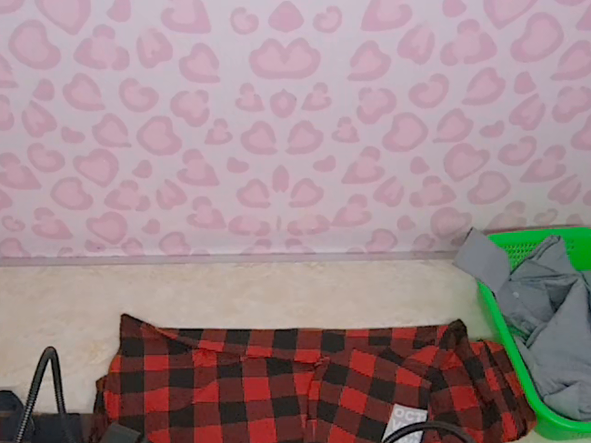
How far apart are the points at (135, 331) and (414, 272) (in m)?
0.500
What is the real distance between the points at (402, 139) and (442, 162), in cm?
8.9
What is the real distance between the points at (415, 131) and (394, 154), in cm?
5.0
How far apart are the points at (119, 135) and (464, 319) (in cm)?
62.8
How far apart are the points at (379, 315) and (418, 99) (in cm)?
35.0
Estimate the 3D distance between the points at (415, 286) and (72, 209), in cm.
61.2
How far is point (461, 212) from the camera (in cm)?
120.1
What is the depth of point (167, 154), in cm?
110.2
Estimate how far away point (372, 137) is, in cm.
107.3
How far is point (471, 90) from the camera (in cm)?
102.1
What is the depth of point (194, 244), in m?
1.242
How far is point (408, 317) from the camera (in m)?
1.145
